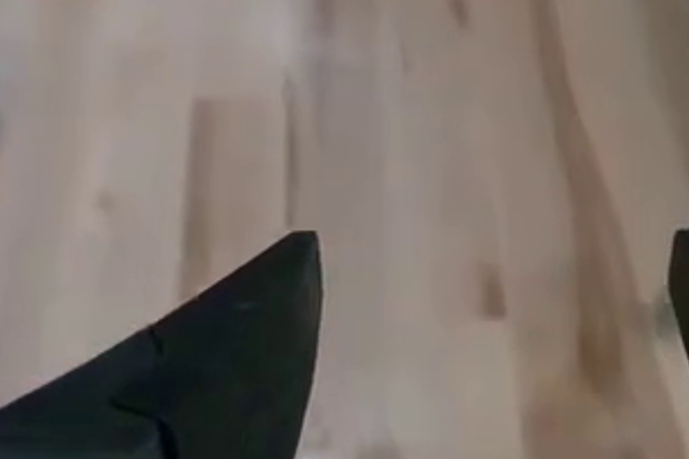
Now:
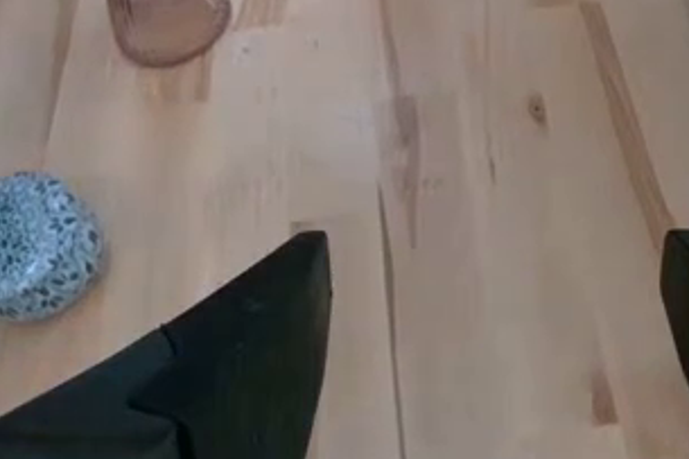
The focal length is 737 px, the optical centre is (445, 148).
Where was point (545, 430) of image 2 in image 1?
[434, 320]
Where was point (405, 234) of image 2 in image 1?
[312, 120]
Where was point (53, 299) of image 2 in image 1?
out of view
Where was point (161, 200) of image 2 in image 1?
[57, 68]
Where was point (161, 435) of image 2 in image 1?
on the gripper
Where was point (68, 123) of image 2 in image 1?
out of view
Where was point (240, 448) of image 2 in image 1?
on the gripper
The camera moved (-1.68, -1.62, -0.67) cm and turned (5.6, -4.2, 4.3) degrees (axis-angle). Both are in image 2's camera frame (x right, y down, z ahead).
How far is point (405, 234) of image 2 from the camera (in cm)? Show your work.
In image 1: (312, 120)
Lens distortion: small
With the camera's turn undone = (312, 120) rotated by (-5.6, 4.2, -4.3) degrees = (368, 200)
Shift in x = 368 - 405 = -37 px
Pixels from centre = 368 - 445 = -77 px
Depth = (focal length * move right - pixels from centre * move ahead) / shift = (737 * (-1.68) - (-77) * (-0.67)) / (-37) = (-1238.16 - 51.59) / (-37) = -1289.75 / (-37) = 34.9 cm
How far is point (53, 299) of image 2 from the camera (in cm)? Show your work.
In image 1: out of view, so can't triangulate
Depth ≈ 31.8 cm
